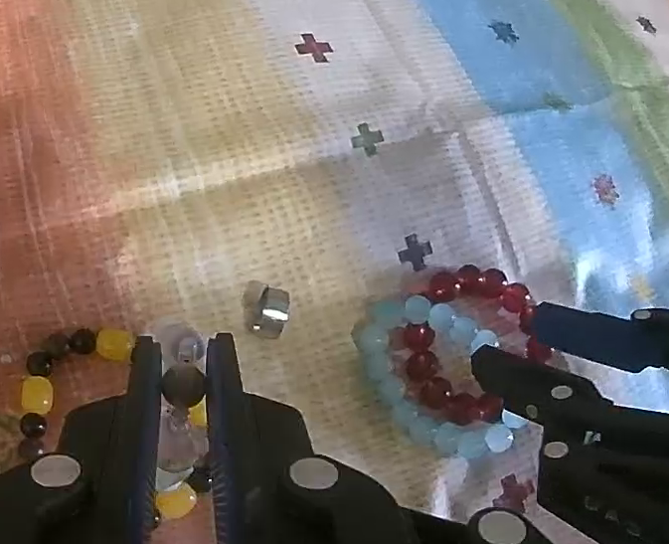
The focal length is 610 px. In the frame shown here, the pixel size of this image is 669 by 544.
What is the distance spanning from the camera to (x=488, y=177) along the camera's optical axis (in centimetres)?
30.1

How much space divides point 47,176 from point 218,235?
3.00 inches

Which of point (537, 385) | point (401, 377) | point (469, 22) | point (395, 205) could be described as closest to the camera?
point (537, 385)

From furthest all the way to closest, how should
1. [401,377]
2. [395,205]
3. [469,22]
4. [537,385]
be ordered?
1. [469,22]
2. [395,205]
3. [401,377]
4. [537,385]

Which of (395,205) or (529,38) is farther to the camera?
(529,38)

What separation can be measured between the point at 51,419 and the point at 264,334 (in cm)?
8.7

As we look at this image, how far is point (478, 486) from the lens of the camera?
0.242 metres

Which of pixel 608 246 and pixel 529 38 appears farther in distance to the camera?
pixel 529 38

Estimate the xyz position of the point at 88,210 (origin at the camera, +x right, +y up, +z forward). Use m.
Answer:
(-0.098, 0.024, 0.231)

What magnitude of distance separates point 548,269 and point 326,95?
0.139m

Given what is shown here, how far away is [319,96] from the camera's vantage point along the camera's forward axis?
28.6 centimetres

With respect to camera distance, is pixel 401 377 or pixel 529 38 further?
pixel 529 38

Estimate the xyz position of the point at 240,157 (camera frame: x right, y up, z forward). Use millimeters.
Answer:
(-41, 50, 260)

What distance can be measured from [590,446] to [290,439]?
0.337 feet

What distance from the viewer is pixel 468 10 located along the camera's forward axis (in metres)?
0.356

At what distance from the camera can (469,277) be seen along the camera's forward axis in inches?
10.72

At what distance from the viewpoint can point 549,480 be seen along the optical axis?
148mm

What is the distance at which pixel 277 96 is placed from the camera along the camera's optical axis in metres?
0.279

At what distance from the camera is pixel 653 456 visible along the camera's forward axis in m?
0.145

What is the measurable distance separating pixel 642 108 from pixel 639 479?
32.4 centimetres

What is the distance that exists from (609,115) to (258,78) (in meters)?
0.233

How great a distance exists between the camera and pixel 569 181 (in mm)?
322

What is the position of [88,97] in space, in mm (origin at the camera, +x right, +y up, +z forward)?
(-109, 78, 250)
